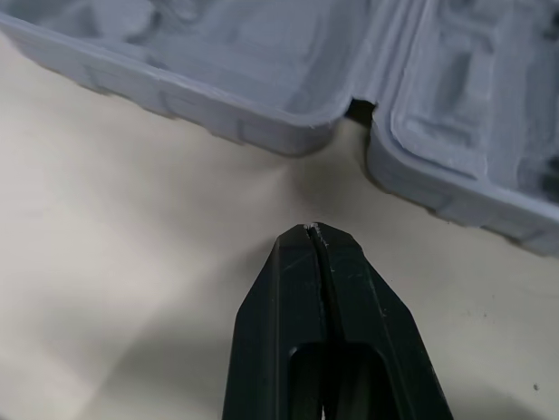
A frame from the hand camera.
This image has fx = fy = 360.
> Which has the larger distance to the camera, the hinge seen at 379,71 or the spot at pixel 319,284?
hinge seen at 379,71
> Give the depth of the spot at pixel 401,71 relative to the camera. (Unit: mm) Just the number.
120
> Camera distance of the spot at pixel 139,286? (Unit: mm) Just the number.
95
> Length of the straight line joining the spot at pixel 271,124 and the hinge seen at 379,71? (Unit: mm) Just the number.
45
> So how far away from us is the spot at pixel 103,380 in this picture? (Unit: mm) Just the number.
85
